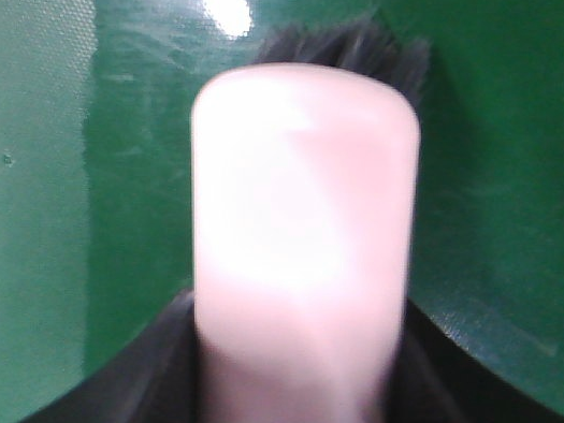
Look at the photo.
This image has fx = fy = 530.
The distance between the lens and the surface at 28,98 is 14.6 centimetres.
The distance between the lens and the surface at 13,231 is 16.3 centimetres.
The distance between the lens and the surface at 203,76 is 13.6 centimetres.
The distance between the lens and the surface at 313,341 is 9.5 centimetres.
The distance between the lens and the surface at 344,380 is 8.1 centimetres.
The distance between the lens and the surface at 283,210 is 9.2 centimetres.
